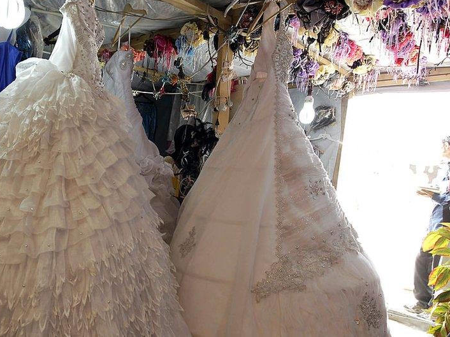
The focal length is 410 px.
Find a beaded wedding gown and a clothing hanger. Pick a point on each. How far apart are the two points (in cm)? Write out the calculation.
Beaded wedding gown: pixel (143, 144), depth ≈ 235.8 cm
Clothing hanger: pixel (125, 14), depth ≈ 218.3 cm
Difference across the image ≈ 68.2 cm
Depth difference = 235.8 - 218.3 = 17.5 cm
Straight-line distance = √(difference across the image² + depth difference²) = √(68.2² + 17.5²) = 70.4 cm
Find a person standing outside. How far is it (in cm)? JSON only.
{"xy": [436, 217], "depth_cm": 387.1}
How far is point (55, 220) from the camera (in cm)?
131.0
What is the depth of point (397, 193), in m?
5.137
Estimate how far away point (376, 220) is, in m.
5.363
